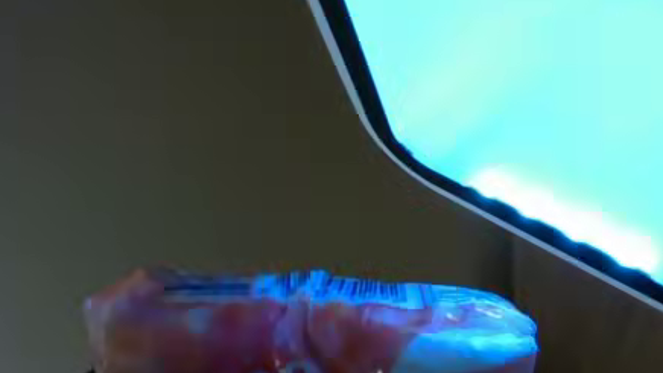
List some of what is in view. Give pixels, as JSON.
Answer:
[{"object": "barcode", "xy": [326, 286]}]

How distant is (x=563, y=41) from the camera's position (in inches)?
2.42

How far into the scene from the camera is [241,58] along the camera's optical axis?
183mm

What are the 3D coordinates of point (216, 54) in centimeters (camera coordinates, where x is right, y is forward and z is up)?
(-4.1, 17.6, 4.7)

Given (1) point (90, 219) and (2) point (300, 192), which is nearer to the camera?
(1) point (90, 219)

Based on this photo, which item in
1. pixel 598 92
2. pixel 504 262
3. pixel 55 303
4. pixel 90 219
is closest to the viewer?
pixel 598 92

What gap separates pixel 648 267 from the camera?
0.280ft

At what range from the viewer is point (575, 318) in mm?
394

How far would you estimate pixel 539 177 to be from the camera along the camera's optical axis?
88 mm

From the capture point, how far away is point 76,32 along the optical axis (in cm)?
14.4

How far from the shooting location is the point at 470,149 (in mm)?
98

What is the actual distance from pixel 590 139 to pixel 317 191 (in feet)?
0.63

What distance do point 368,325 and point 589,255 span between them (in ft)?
0.18

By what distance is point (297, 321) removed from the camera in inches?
2.62

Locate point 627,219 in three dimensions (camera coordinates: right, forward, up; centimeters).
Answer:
(4.7, 8.0, -0.5)

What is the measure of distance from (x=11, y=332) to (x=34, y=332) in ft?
0.03

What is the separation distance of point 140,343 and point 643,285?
86 millimetres

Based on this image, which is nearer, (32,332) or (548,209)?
(548,209)
